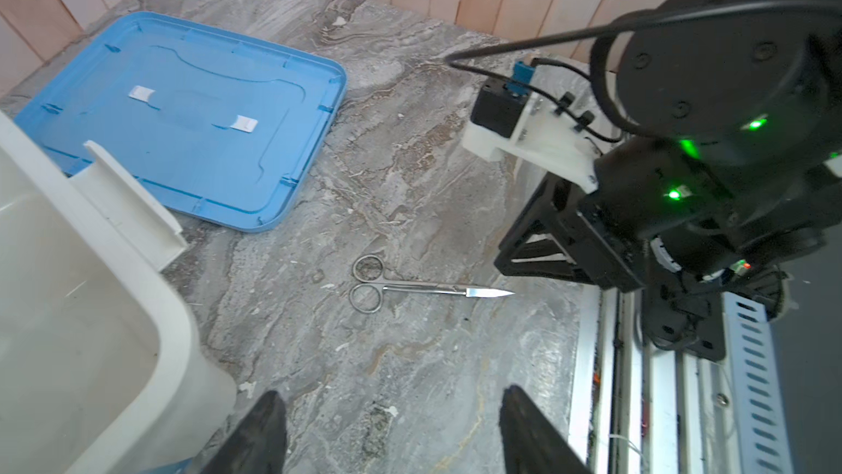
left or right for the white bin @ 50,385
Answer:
left
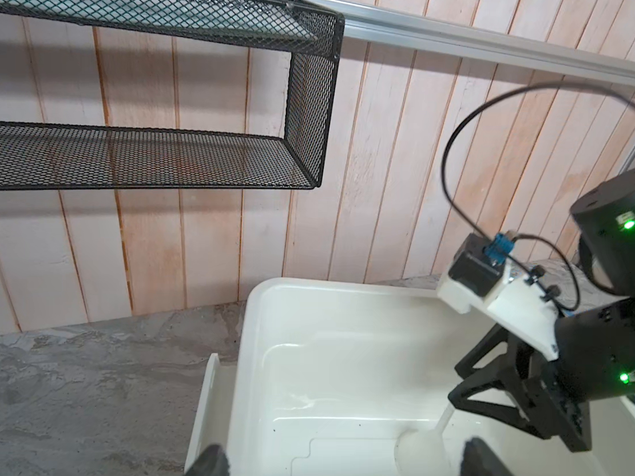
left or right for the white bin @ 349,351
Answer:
right
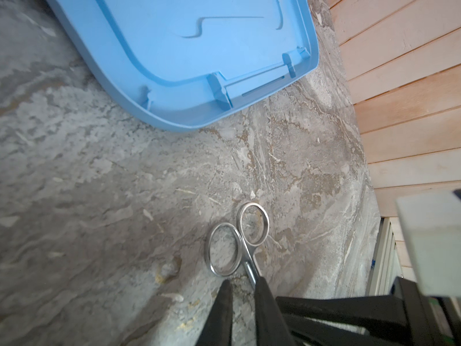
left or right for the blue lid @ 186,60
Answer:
left
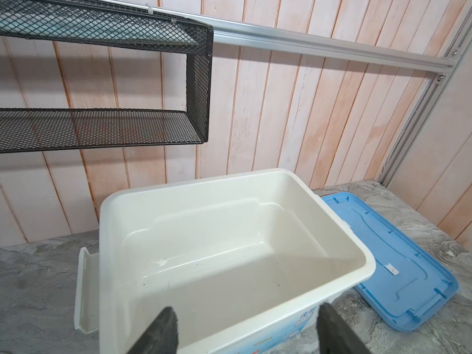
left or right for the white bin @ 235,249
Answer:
left
